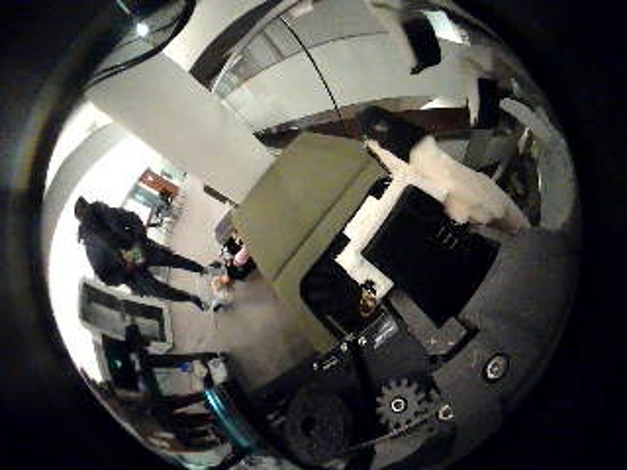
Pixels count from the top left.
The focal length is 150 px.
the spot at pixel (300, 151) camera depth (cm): 80.9
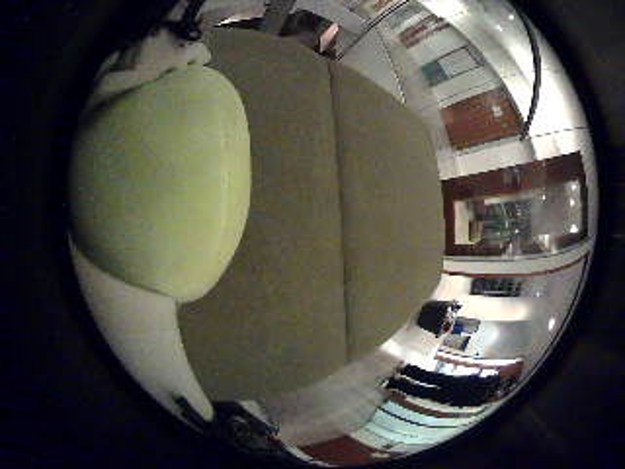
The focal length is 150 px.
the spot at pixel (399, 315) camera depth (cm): 30.5
